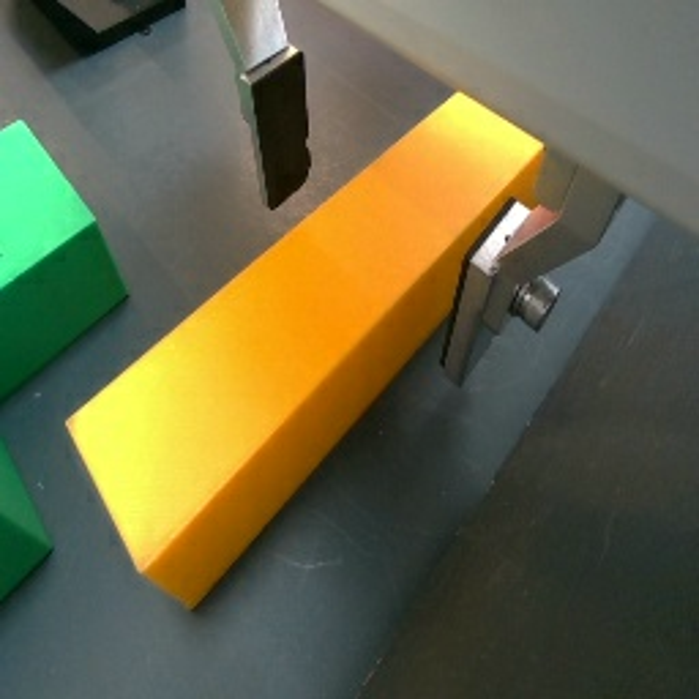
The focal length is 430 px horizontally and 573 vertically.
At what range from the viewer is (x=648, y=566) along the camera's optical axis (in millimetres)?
84

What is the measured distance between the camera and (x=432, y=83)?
23.3 cm

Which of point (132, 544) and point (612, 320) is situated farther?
point (612, 320)

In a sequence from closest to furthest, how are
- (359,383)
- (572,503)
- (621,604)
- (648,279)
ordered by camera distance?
1. (621,604)
2. (572,503)
3. (359,383)
4. (648,279)

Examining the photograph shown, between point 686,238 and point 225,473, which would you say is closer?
point 225,473

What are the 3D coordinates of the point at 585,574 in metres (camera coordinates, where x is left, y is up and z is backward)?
(-0.052, -0.036, -0.090)

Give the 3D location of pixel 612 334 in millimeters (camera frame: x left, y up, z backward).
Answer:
(-90, 4, -140)

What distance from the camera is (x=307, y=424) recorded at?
0.376 ft

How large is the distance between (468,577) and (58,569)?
116 mm

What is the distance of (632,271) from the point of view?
159 mm

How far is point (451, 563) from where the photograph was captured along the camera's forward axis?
0.375ft

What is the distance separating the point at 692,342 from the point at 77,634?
0.18 meters

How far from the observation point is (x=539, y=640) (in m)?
0.09

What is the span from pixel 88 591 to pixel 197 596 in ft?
0.11

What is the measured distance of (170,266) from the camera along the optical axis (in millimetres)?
174

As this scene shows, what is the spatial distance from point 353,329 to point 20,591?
111 millimetres

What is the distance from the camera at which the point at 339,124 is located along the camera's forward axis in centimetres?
21.6

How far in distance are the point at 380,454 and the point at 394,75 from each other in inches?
6.74

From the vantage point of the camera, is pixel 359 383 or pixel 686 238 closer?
pixel 359 383

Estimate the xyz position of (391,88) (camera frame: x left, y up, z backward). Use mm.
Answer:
(-27, 106, -230)

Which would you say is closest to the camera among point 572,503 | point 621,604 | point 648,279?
point 621,604

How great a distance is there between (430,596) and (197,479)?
0.210 feet

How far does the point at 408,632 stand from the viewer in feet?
0.36
